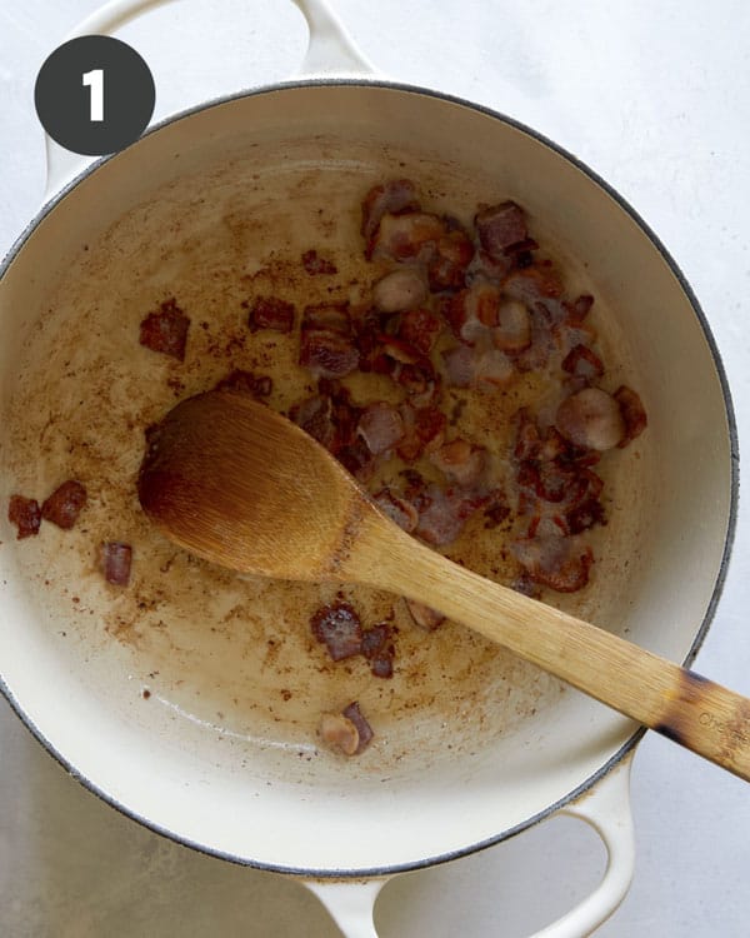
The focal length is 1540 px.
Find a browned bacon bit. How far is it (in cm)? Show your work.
Location: (555, 562)
Opposite edges: (511, 547), (588, 573)
Apparent size = √((588 − 511)² + (573 − 547)²) = 81 px
Real size ≈ 2.7 cm
Distance = focal length × real size / apparent size = 1540 × 2.7 / 81 = 51.3 cm
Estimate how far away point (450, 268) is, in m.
0.510
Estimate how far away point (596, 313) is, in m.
0.506
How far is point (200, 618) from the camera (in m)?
0.515
